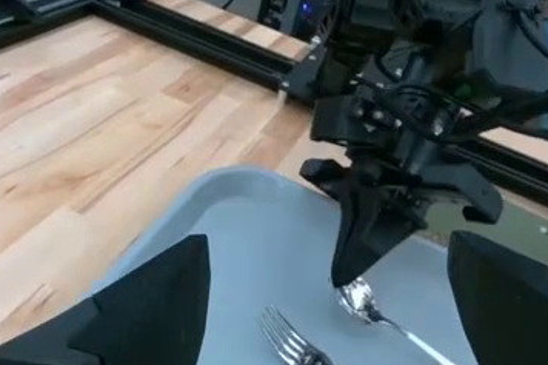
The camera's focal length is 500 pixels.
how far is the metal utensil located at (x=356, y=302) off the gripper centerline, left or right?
50 mm to the right.

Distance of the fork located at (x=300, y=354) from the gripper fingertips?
284 mm.

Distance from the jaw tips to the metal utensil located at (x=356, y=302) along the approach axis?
259 mm.

